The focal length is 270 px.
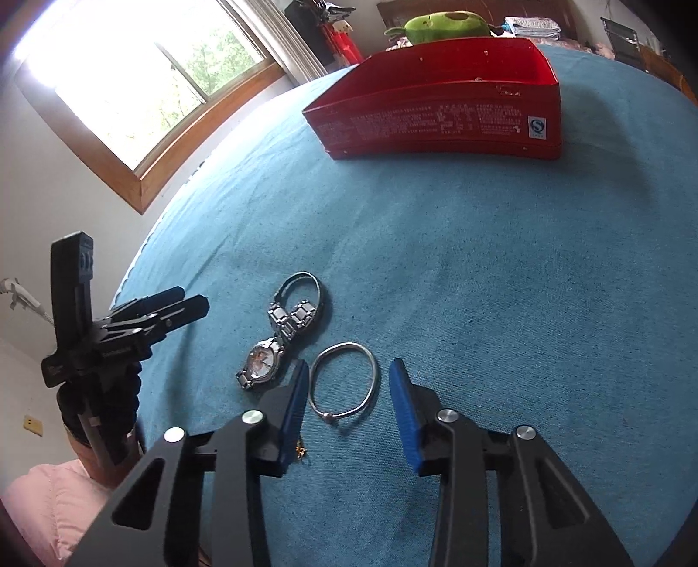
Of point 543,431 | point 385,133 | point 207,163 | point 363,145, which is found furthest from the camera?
point 207,163

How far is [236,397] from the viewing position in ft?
0.597

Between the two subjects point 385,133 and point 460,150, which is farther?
point 385,133

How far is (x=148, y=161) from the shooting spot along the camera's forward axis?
1.020 m

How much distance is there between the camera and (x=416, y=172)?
204 mm

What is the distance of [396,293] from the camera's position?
16.2 centimetres

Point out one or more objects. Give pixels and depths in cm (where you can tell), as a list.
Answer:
- red tin (441,118): 17.3 cm
- silver watch (279,340): 17.9 cm
- silver bangle (343,380)
- window (144,74)

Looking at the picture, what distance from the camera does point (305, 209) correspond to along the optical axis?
0.816 ft

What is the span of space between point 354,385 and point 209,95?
1.930 metres

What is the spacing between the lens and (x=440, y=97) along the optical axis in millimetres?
155

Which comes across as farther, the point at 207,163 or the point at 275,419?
the point at 207,163

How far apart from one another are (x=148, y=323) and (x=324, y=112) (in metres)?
0.240

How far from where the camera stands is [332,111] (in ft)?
0.693

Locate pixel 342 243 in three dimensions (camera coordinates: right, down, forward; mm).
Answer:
(-5, -42, 203)

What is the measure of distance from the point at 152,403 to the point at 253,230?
23.7cm

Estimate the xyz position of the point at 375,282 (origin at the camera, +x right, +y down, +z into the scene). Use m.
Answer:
(0.017, -0.010, 0.173)

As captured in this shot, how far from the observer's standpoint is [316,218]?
0.233 metres

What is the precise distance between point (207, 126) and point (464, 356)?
1.753m
